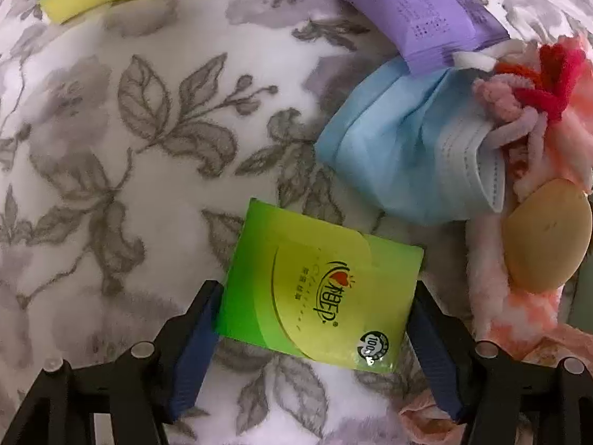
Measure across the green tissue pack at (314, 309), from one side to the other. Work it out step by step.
Real span ~ 4.4 cm
Edge pixels: (301, 356), (340, 225)
Apparent span = sqrt((340 - 301)**2 + (356 - 225)**2) = 137 px
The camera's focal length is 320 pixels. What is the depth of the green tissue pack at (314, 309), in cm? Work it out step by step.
Depth = focal length * real span / apparent span = 320 * 4.4 / 137 = 10.3 cm
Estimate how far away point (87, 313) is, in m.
0.114
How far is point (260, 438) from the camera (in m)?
0.111
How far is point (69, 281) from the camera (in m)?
0.115
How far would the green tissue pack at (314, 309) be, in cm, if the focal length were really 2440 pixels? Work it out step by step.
Depth = focal length * real span / apparent span = 2440 * 4.4 / 137 = 78.4 cm
